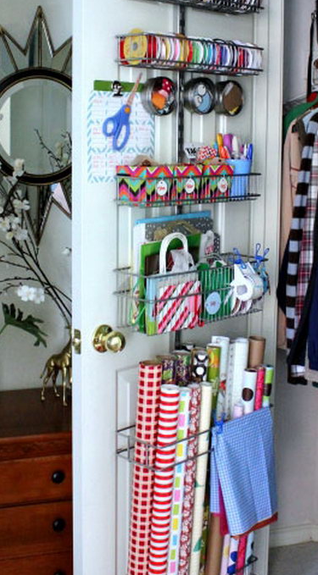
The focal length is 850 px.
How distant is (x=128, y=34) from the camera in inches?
83.8

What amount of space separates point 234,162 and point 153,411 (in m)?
0.74

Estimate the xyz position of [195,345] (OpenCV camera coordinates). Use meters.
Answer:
(0.11, 0.17, 2.52)

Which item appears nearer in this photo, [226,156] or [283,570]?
[226,156]

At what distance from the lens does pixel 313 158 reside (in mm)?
2497

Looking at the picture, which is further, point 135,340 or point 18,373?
point 18,373

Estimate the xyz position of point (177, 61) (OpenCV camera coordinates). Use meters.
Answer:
(0.05, -0.58, 2.16)

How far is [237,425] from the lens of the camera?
7.89 ft

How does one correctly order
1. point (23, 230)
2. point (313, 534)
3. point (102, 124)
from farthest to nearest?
point (313, 534) → point (23, 230) → point (102, 124)

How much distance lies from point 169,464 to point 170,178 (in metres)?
0.74

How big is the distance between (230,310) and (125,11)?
0.85 meters

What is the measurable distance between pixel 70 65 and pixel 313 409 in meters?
1.51

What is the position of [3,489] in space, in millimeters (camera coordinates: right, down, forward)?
(-433, 562, 2376)

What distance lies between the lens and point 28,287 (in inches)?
100

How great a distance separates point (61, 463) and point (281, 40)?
4.72ft

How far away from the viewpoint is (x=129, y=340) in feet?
7.53

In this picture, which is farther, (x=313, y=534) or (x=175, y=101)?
(x=313, y=534)

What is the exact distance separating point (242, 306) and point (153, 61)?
741mm

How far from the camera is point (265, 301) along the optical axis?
8.76 feet

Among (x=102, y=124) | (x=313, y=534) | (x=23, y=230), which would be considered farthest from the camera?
(x=313, y=534)

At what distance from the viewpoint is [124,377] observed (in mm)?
2292

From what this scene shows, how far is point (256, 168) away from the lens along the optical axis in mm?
2636

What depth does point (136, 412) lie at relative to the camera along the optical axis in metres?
2.30
